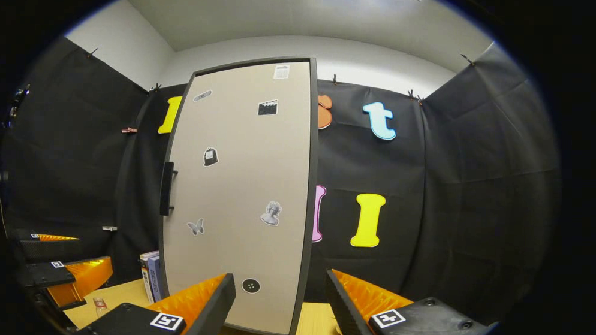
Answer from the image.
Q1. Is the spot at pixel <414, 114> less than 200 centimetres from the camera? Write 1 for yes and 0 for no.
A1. 1

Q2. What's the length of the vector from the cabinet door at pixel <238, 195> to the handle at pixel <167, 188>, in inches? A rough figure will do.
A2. 7

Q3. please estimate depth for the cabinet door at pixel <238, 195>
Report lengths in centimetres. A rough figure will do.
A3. 36

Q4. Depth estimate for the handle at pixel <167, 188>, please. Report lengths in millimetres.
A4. 351

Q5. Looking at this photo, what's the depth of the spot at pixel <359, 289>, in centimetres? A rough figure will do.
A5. 10

